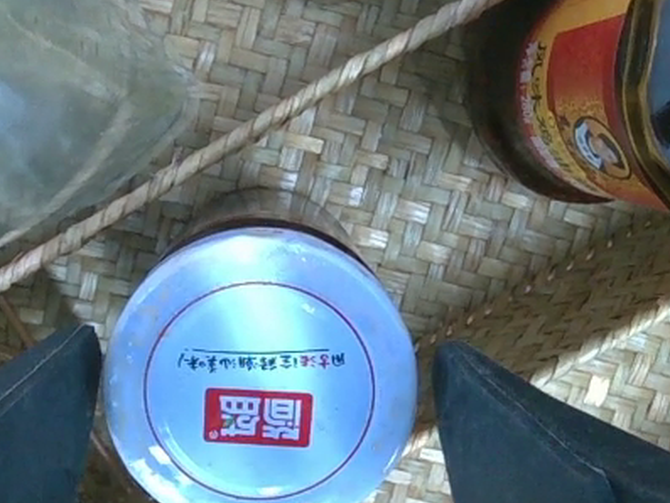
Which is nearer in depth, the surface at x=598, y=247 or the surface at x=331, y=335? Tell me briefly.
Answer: The nearer one is the surface at x=331, y=335.
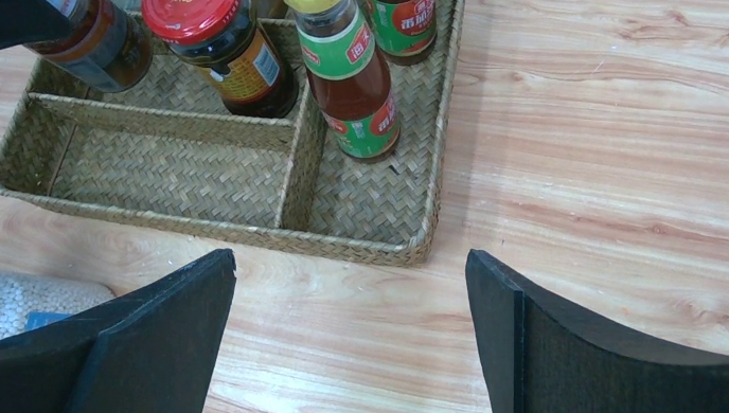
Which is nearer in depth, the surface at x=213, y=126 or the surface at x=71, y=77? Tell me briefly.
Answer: The nearer one is the surface at x=213, y=126.
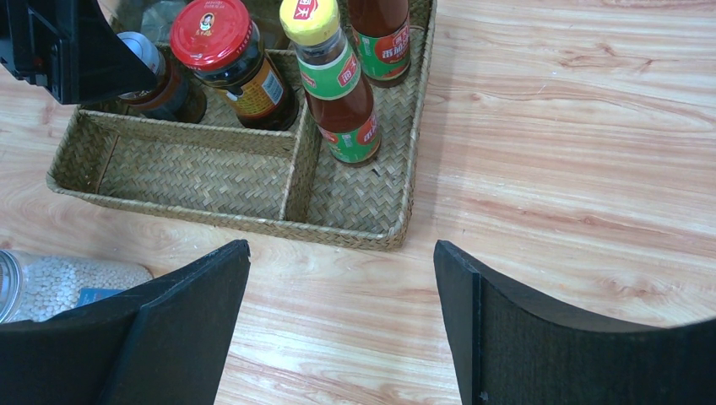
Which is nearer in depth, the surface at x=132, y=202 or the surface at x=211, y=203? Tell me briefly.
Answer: The nearer one is the surface at x=132, y=202.
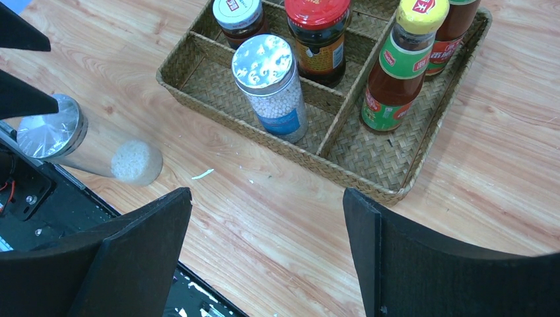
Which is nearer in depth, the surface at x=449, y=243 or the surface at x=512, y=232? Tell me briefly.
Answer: The nearer one is the surface at x=449, y=243.
